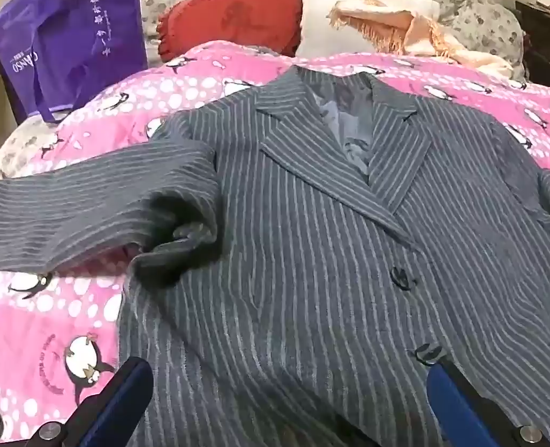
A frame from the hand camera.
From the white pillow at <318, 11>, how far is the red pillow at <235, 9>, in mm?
~216 millimetres.

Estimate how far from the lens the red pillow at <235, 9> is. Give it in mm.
~760 millimetres.

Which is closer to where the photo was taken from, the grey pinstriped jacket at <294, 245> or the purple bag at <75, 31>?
The grey pinstriped jacket.

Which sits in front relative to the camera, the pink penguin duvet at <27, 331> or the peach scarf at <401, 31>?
The pink penguin duvet.

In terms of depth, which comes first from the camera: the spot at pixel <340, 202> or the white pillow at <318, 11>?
The spot at pixel <340, 202>.

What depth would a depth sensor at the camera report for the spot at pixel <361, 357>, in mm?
~179 millimetres.

